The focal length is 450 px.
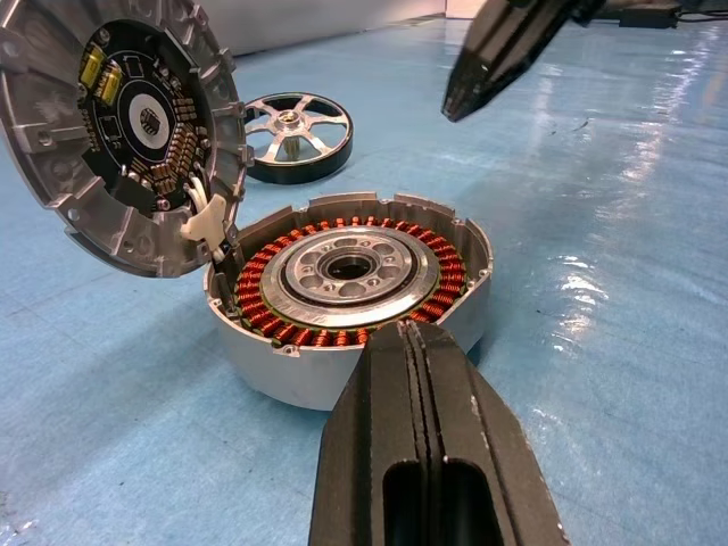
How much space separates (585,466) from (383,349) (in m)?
0.082

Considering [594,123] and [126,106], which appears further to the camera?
[594,123]

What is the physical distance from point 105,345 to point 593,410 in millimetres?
174

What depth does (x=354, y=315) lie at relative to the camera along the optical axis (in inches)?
5.27

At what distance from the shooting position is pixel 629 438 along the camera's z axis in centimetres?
13.2

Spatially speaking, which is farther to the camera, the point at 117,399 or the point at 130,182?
the point at 117,399

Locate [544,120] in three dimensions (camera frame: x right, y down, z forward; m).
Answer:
(0.151, -0.134, 0.373)

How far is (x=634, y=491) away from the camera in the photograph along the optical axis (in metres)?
0.118

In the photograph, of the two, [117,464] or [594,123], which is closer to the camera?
[117,464]

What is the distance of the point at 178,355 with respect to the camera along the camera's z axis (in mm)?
163

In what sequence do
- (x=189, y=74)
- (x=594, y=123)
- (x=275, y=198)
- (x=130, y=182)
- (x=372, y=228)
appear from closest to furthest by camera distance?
(x=130, y=182) < (x=189, y=74) < (x=372, y=228) < (x=275, y=198) < (x=594, y=123)

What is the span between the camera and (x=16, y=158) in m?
0.090

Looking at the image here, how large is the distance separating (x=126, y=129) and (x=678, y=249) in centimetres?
23.5

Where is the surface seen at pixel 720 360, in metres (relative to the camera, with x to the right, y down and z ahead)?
(0.125, 0.029, 0.154)

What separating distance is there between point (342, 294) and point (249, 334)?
0.035 metres

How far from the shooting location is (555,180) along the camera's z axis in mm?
276

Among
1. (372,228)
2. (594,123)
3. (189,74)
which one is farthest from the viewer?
(594,123)

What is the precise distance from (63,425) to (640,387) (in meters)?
0.187

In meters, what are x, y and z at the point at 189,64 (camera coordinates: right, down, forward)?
(-0.058, -0.071, 0.146)

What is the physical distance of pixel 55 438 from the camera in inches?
5.32

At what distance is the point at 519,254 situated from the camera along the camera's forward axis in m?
0.211

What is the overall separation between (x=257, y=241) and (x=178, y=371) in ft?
0.183

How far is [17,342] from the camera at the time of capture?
17.0cm
